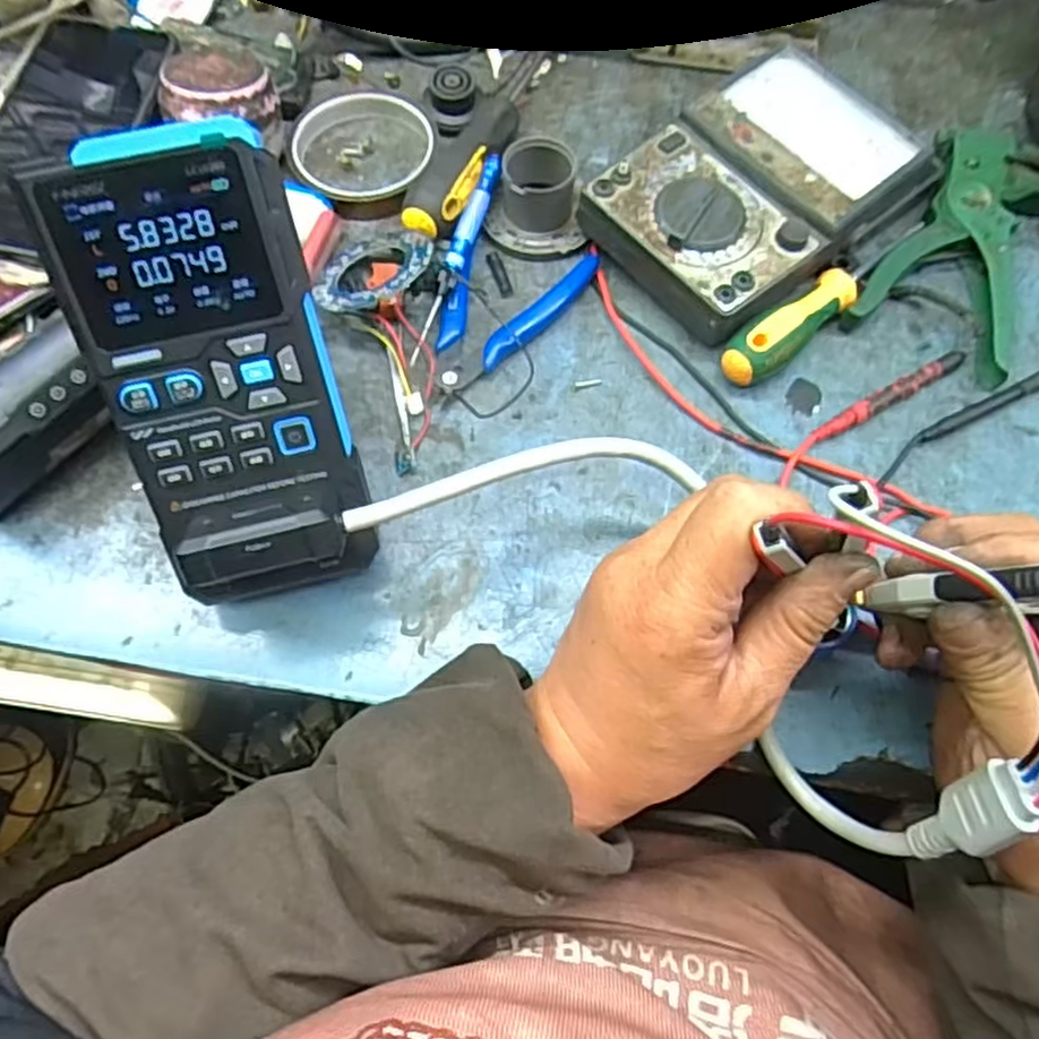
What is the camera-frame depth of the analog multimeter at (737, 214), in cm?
43.3
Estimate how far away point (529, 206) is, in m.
0.419
